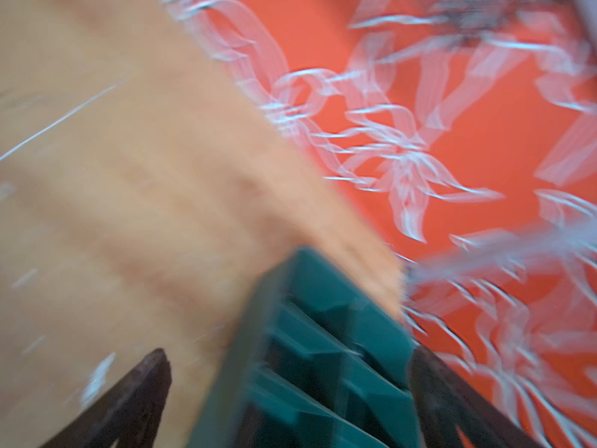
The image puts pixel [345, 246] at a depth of 0.468 meters.
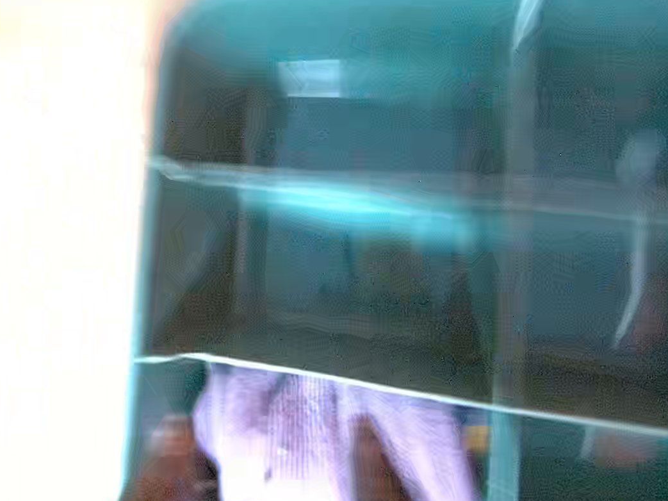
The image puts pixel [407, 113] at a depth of 0.207 meters.
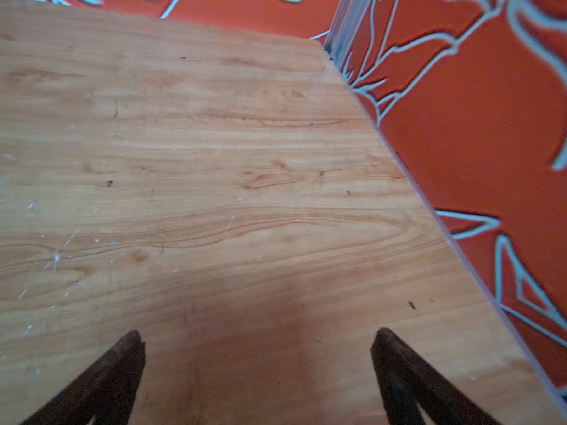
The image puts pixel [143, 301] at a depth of 0.135 meters.
